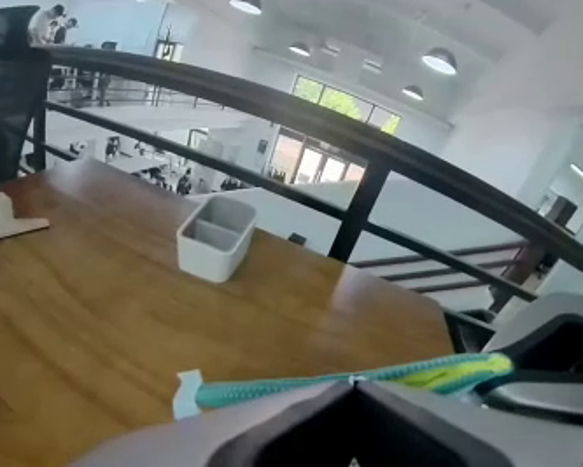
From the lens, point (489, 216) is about 21.0 in away.
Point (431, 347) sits 15.2 in from the camera.
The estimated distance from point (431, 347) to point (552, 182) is 136.4 in.
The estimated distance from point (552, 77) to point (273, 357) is 160.0 in.
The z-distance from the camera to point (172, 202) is 23.5 in.
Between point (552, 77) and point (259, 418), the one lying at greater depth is point (552, 77).
